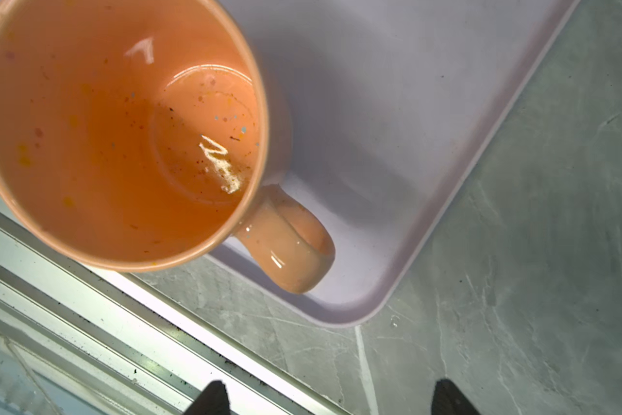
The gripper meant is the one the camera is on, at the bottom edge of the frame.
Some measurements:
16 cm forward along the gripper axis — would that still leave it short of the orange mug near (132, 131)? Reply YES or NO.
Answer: NO.
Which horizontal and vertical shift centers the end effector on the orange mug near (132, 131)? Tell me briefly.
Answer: 8.7 cm to the left and 5.1 cm up, roughly.
